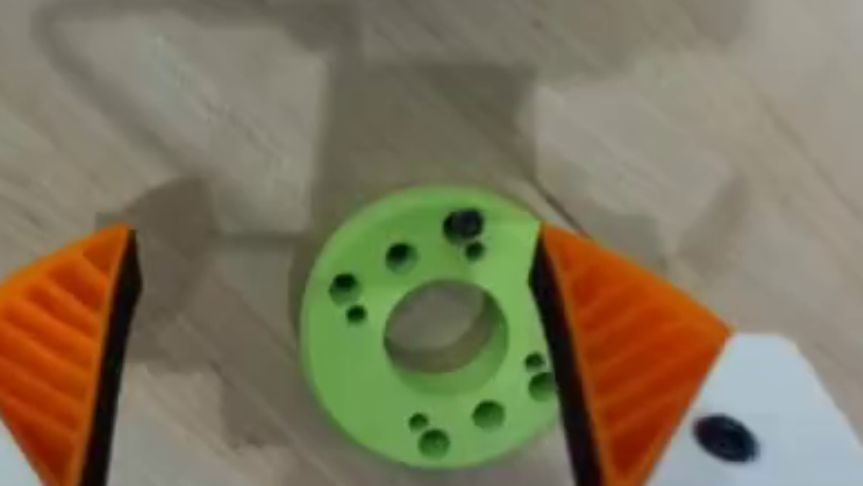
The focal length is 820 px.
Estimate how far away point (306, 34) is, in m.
0.24
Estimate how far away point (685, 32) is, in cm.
24.6
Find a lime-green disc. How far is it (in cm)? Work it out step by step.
Pixel: (440, 235)
Edges: (410, 191), (438, 466)
Size in the image = √((438 − 410)² + (466 − 191)²) = 276 px
True size ≈ 8.7 cm
Distance = focal length × true size ÷ size in the image = 820 × 8.7 ÷ 276 = 25.8 cm
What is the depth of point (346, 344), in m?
0.25
